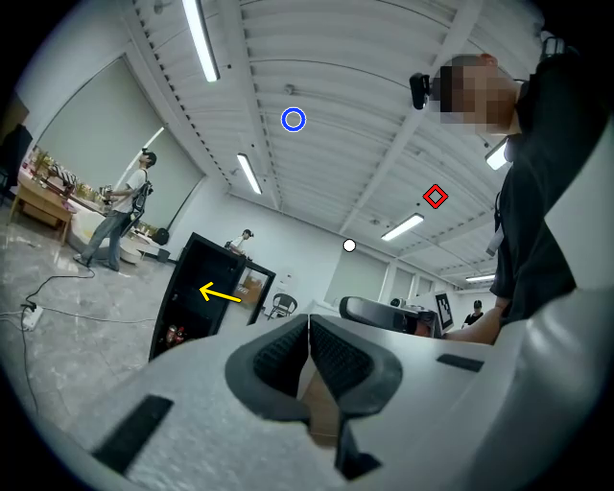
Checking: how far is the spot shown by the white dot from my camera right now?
Close to 400 cm.
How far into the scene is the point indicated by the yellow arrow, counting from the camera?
90 cm or so.
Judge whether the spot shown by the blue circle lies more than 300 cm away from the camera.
No.
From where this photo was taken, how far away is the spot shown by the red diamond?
It's roughly 171 cm from the lens.
